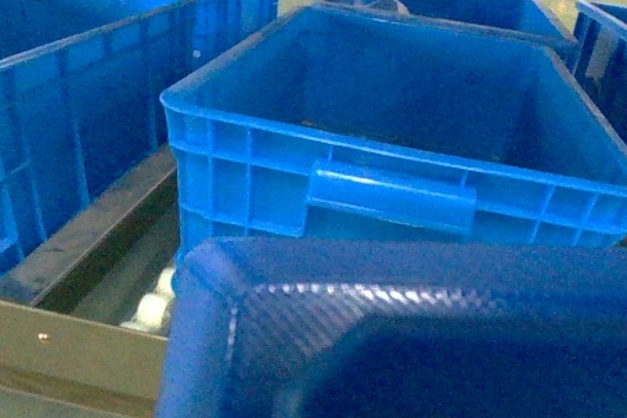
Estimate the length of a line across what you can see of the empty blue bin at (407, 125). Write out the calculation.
Real span ≈ 33.5 cm
Opposite edges: (170, 135), (602, 117)
Span in pixels = √((602 - 170)² + (135 - 117)²) = 432 px
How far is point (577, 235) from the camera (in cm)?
35.1
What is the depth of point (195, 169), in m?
0.376
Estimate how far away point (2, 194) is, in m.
0.417
